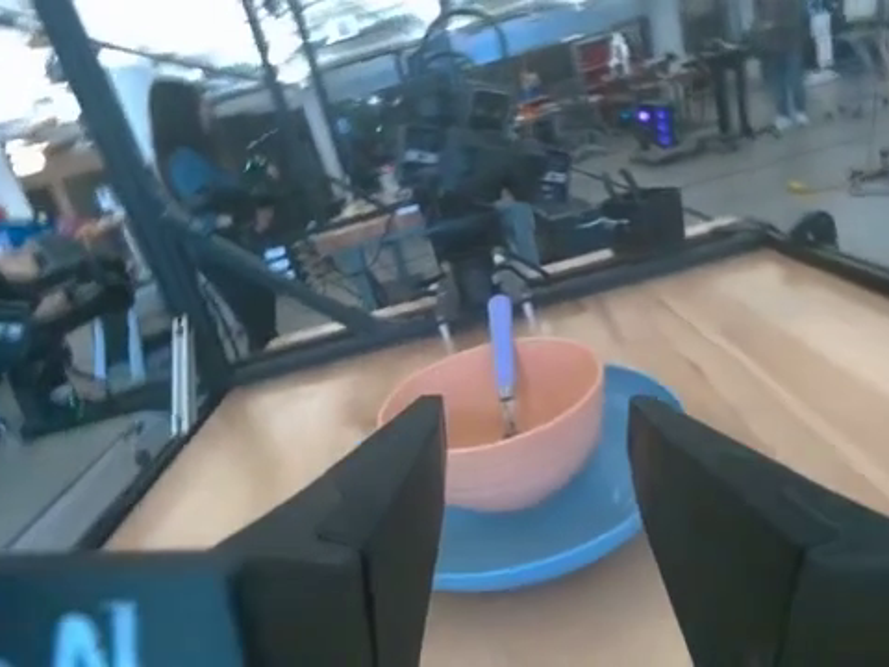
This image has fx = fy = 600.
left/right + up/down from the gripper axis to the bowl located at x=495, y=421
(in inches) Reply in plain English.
The in-plane displacement from the gripper axis to the bowl located at x=495, y=421 amounts to 0.1 in to the right and 6.7 in down.
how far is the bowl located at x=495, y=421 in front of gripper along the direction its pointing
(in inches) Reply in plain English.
The along-axis distance from the fingertips to the bowl located at x=495, y=421 works out to 12.2 in.
